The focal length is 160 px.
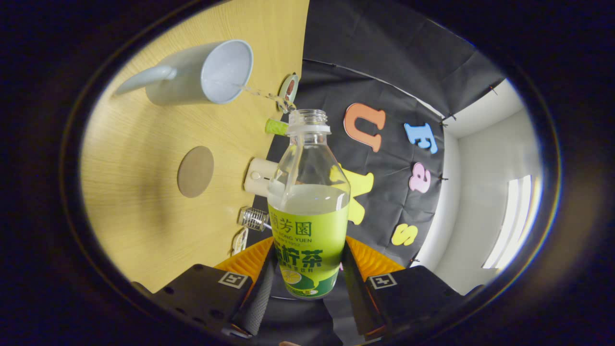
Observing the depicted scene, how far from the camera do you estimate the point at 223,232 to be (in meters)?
0.462

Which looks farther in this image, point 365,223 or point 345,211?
point 365,223

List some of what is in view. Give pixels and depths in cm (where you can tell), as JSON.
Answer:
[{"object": "coaster", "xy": [195, 171], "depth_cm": 24.7}, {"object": "bottle", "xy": [310, 202], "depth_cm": 9.0}, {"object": "cup", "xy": [202, 72]}, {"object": "wooden desk", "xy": [144, 202]}, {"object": "cream cylindrical container", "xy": [259, 176], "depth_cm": 52.3}, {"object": "black cloth wall", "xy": [384, 72], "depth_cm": 77.3}]

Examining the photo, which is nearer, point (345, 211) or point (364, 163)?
point (345, 211)

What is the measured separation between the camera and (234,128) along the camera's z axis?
0.372 metres

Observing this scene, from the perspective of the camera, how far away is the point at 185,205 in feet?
0.752

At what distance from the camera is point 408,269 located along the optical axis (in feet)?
0.204

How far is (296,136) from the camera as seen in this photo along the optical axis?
102mm

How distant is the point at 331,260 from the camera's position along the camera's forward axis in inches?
3.96

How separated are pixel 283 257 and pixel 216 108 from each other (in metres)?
0.328

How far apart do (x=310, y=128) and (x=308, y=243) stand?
0.086m

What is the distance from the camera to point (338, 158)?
33.91 inches

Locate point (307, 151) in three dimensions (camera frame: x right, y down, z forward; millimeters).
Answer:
(-3, -18, 100)

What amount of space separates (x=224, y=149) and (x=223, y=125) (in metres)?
0.078

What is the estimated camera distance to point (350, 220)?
880 mm

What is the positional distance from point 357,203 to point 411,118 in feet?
2.847

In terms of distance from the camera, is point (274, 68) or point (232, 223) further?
point (232, 223)

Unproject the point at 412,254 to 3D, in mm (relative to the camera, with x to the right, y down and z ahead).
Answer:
(879, 791, 956)
